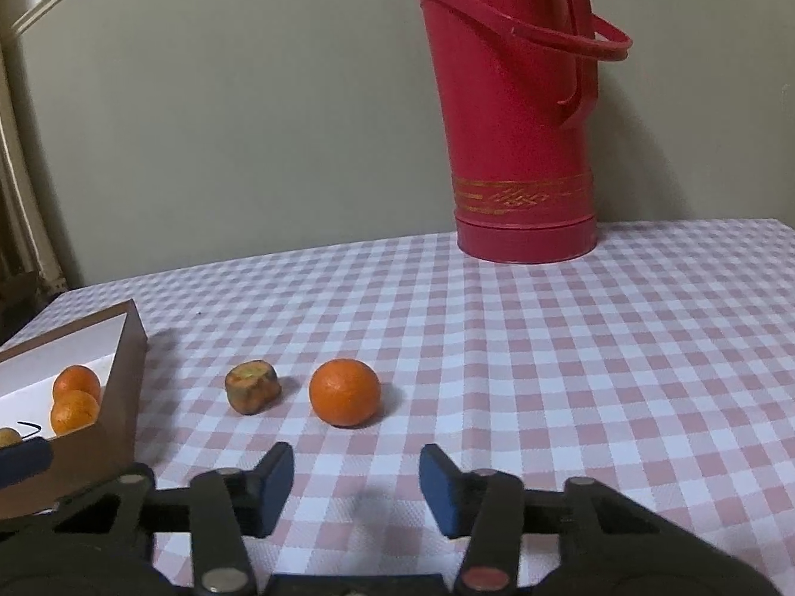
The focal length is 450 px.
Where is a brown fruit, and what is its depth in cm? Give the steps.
Pixel: (253, 385)
Opposite edges: (227, 396), (277, 377)
Apparent span = √((277 - 227)² + (396 - 377)²) = 53 px
Physical span ≈ 3.3 cm
Distance from the camera = focal length × physical span / apparent span = 450 × 3.3 / 53 = 28.0 cm
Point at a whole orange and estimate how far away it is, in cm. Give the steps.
Pixel: (345, 388)
Opposite edges: (309, 393), (380, 393)
Apparent span = 380 - 309 = 71 px
Physical span ≈ 3.7 cm
Distance from the camera = focal length × physical span / apparent span = 450 × 3.7 / 71 = 23.5 cm
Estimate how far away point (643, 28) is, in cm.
33.7
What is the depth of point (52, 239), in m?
0.677
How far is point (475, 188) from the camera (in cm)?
38.7
